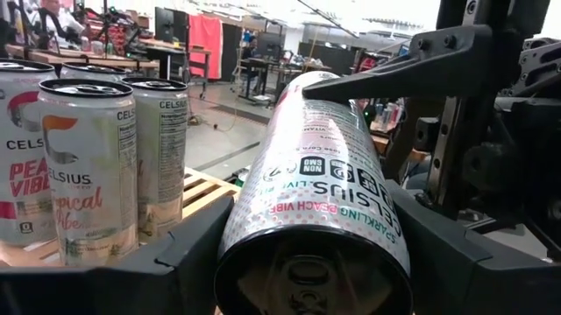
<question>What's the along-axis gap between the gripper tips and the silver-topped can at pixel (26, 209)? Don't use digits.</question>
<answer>Eleven centimetres</answer>
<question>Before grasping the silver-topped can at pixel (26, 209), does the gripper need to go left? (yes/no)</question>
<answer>Yes</answer>
